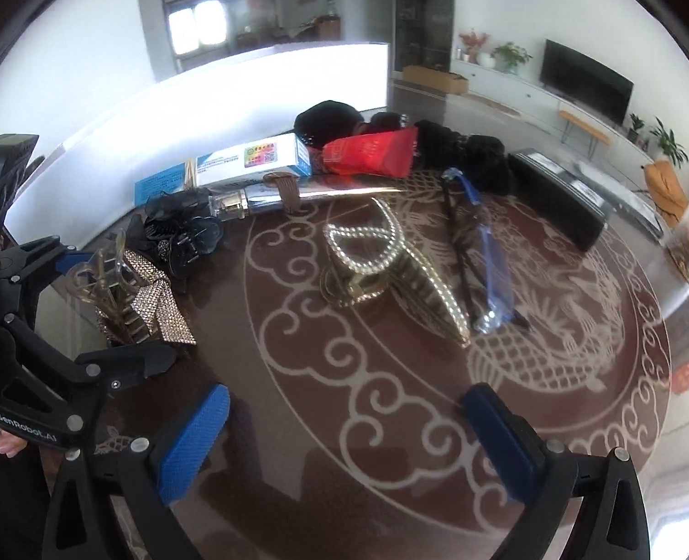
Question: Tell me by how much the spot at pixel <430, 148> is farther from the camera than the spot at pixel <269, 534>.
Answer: 0.144 metres.

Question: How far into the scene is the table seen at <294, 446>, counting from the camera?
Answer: 0.099 metres.

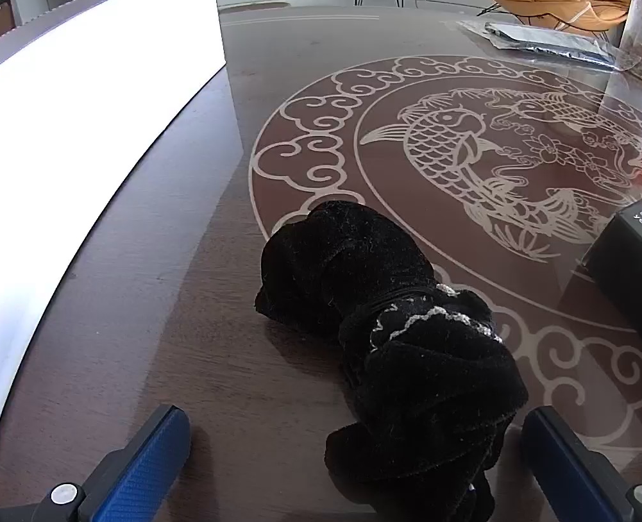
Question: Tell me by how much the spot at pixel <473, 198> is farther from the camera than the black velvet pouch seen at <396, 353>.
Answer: 0.093 metres.

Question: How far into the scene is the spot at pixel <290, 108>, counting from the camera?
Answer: 0.239 metres.

